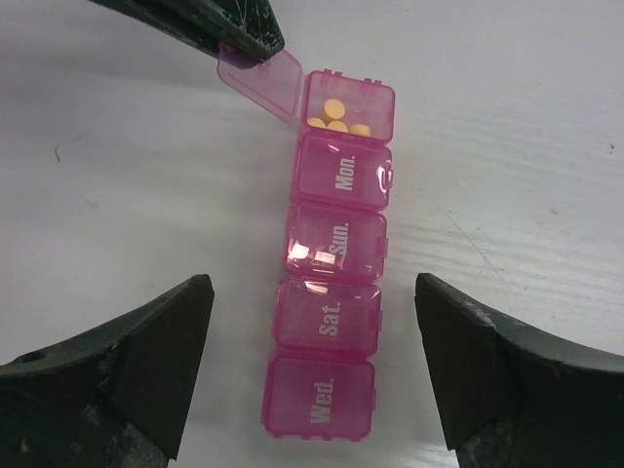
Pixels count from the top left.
Give me the fingertip distance to the magenta-pink plastic pill-box strip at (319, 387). -> approx 3.9 centimetres
